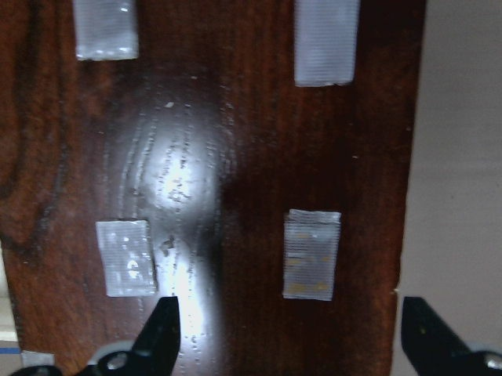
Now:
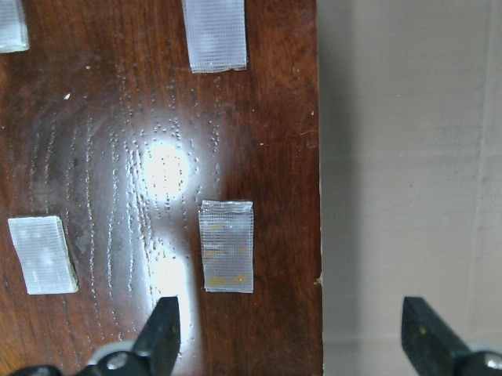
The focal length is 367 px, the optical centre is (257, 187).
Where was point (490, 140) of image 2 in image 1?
out of view
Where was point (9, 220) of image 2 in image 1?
[97, 223]
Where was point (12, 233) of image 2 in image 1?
[99, 235]
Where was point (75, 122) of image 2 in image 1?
[174, 129]
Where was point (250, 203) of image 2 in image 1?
[338, 213]
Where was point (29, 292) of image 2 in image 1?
[108, 294]
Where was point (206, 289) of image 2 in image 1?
[284, 296]
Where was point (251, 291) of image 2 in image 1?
[329, 298]
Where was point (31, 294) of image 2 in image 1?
[110, 297]
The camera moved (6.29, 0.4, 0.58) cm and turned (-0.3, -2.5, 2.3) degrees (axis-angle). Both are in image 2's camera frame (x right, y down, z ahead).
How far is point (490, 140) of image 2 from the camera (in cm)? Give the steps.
In image 1: out of view, so can't triangulate
Depth by eye ≈ 40.4 cm
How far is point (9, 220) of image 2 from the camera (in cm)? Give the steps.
In image 1: (97, 223)
Lens distortion: small
Corrected for the turn = (97, 223) rotated by (0.3, 2.5, -2.3) degrees = (117, 226)
Shift in x = 117 - 9 = 108 px
Pixels from centre = 117 - 257 = -140 px
Depth = (focal length · move right - pixels from centre · move ahead) / shift = (367 · 6.29 - (-140) · 0.58) / 108 = (2308.43 - (-81.2)) / 108 = 2389.63 / 108 = 22.1 cm
